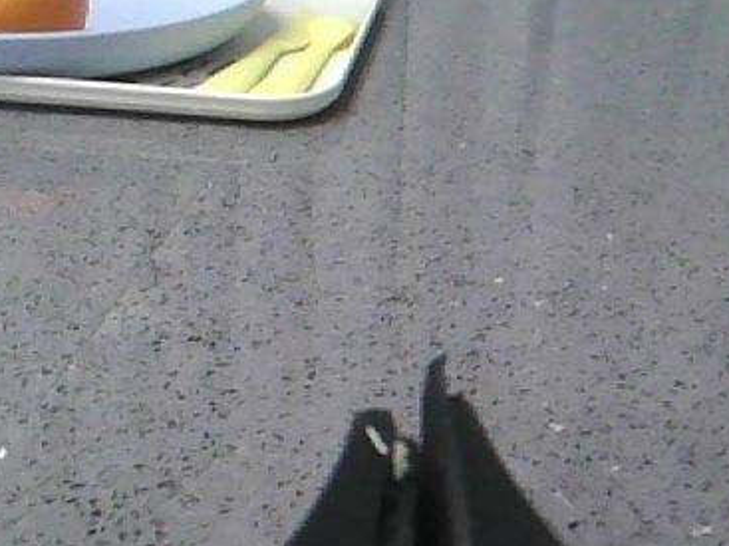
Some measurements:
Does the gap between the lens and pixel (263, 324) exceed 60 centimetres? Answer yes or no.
no
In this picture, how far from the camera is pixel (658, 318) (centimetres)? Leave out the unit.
29.6
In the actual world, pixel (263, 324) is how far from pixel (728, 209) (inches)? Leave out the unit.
7.3
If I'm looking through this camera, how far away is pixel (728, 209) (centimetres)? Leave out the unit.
36.3
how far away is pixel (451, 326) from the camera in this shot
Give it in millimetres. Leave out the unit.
289
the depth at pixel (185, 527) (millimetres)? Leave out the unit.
220
